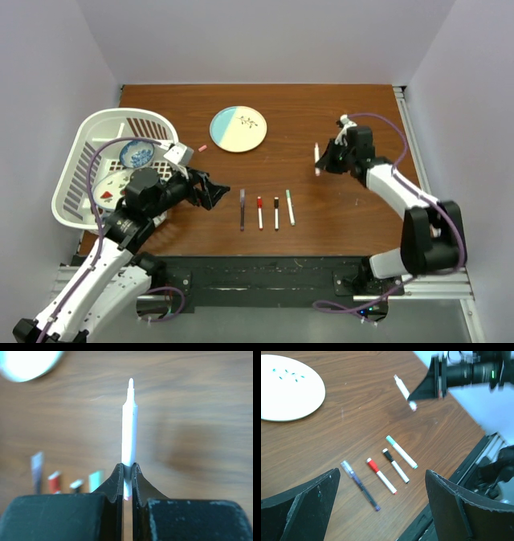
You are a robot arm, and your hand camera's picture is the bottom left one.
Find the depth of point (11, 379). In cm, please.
33.0 cm

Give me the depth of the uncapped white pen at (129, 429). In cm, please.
12.9 cm

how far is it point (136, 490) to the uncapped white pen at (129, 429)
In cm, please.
5.7 cm

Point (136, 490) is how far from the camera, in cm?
8.6 cm

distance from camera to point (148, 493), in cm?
8.0 cm

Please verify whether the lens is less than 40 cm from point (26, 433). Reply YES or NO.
YES

